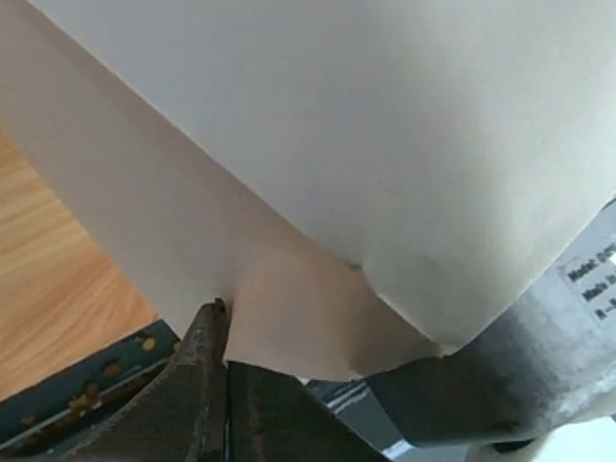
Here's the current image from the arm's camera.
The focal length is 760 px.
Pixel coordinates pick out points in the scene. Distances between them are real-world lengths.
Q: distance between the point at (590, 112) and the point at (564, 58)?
9 mm
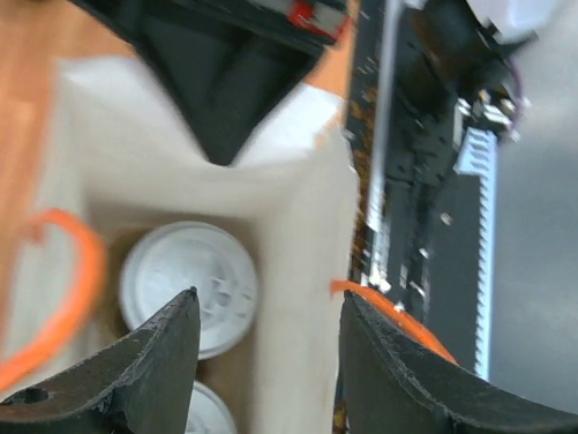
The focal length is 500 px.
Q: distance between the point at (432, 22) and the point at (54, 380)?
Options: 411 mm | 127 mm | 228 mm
411 mm
